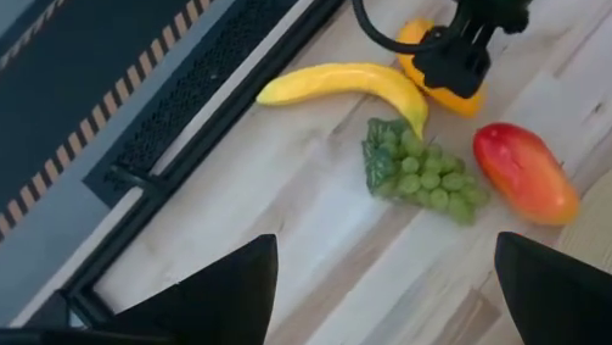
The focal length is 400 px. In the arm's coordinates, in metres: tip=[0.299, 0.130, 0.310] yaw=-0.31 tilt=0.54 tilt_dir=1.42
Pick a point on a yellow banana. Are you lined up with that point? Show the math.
Yellow banana: at (318, 81)
Where the gripper would land: (388, 257)
Offset right in the picture ~ -0.073 m
Offset up in the picture ~ 0.190 m
Picture right, in the arm's axes = (cos(yaw), sin(yaw)) = (cos(-0.31), sin(-0.31)) = (0.952, -0.305)
Picture up, in the arm's axes = (-sin(yaw), cos(yaw)) = (0.305, 0.952)
Move = offset right * picture right + offset up * picture up = -0.073 * (0.952, -0.305) + 0.190 * (0.305, 0.952) = (-0.012, 0.203) m
Target = tip + move = (0.299, 0.130) + (-0.012, 0.203) = (0.287, 0.333) m
Length of the move = sqrt((-0.012)**2 + 0.203**2) = 0.203 m
Lined up (within 0.02 m)? 0.203 >= 0.02, so no
